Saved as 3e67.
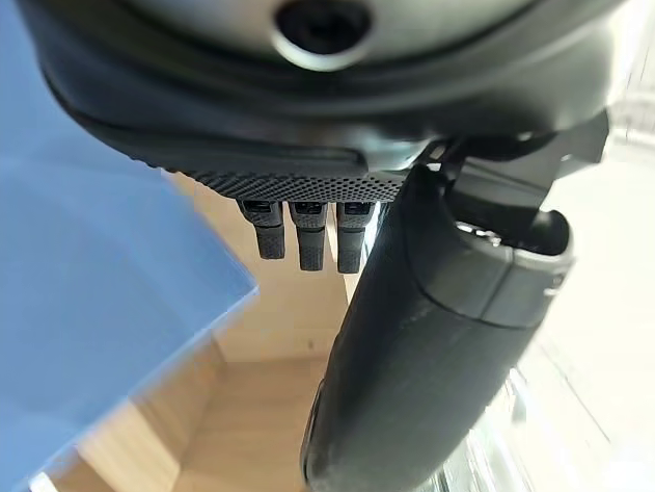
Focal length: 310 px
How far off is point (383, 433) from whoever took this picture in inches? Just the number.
2.5

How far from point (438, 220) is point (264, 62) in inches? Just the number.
1.3

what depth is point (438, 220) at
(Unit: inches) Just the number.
2.0

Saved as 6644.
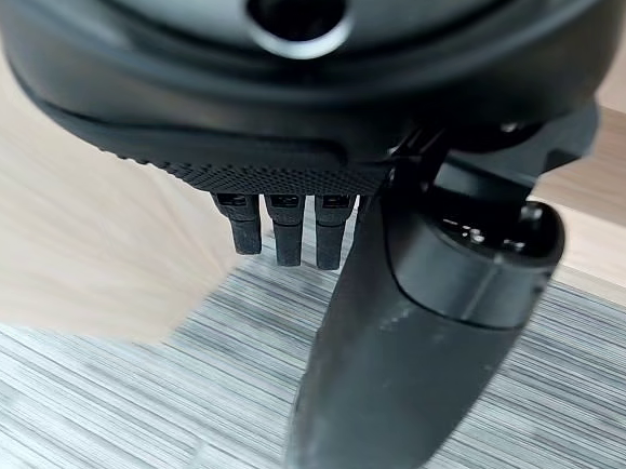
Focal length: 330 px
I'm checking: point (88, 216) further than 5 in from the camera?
yes

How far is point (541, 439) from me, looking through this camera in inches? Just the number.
18.7

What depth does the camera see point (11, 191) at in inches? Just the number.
9.2

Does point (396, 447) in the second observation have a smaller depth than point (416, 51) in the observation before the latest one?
no

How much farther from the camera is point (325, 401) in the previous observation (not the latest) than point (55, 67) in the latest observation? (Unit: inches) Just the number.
0.8

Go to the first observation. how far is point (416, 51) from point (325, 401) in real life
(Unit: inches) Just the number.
2.7

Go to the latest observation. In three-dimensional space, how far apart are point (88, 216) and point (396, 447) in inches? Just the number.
12.5

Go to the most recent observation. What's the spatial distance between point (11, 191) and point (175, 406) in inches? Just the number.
17.9

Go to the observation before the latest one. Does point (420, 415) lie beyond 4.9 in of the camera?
no

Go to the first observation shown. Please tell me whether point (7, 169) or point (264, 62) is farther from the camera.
point (7, 169)

